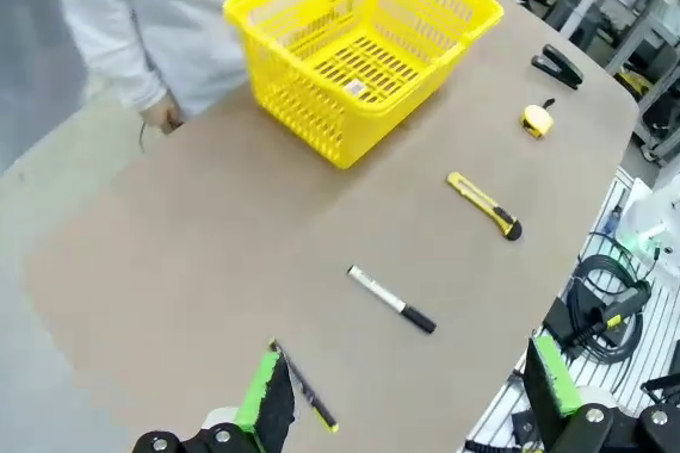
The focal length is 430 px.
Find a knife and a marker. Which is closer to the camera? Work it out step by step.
Knife: at (483, 203), depth ≈ 65.2 cm
Marker: at (391, 299), depth ≈ 55.7 cm
Depths: 55.7 < 65.2
Answer: marker
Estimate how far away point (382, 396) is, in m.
0.505
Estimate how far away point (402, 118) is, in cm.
65.7
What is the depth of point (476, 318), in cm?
57.7
